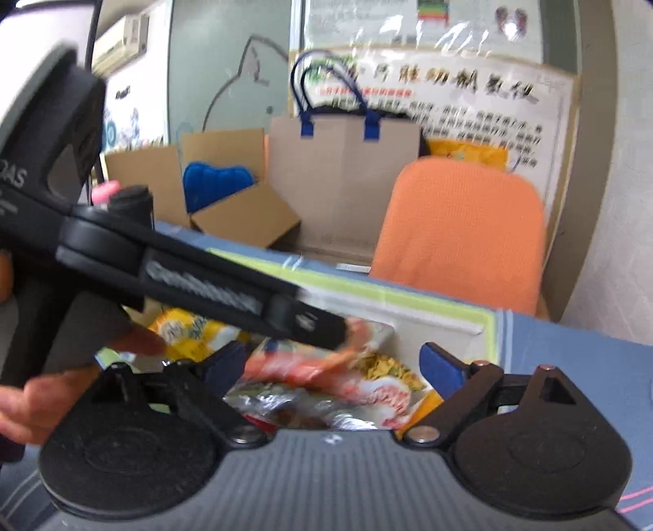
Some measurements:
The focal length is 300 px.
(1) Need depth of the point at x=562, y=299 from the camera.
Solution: ~33.6 inches
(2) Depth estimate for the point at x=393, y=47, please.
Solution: ~29.6 inches
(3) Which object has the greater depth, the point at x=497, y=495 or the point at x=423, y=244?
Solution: the point at x=423, y=244
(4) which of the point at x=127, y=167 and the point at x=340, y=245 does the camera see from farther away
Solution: the point at x=340, y=245
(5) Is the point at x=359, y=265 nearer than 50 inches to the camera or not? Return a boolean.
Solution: true
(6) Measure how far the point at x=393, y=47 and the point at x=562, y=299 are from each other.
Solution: ~39.9 inches
